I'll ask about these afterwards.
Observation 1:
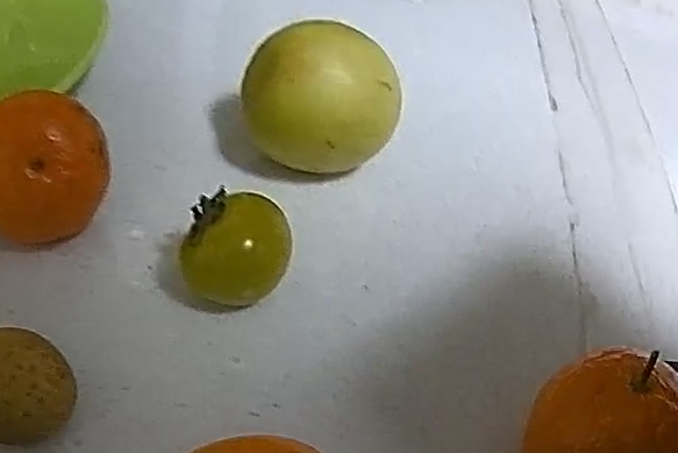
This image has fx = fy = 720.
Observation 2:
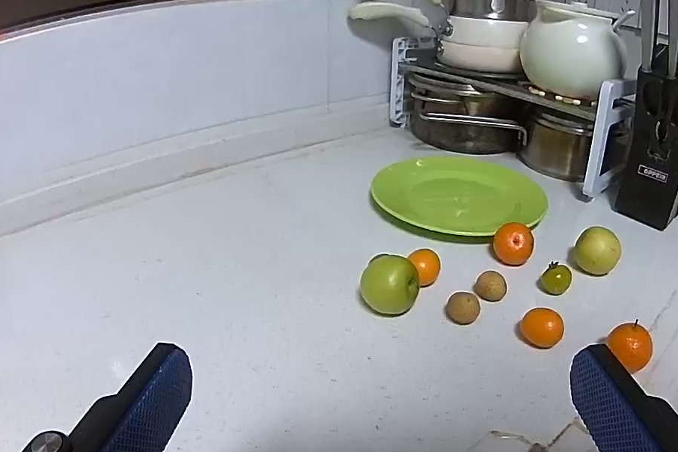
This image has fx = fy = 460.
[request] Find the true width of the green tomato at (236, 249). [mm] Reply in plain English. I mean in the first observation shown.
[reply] The green tomato at (236, 249) measures 27 millimetres across.
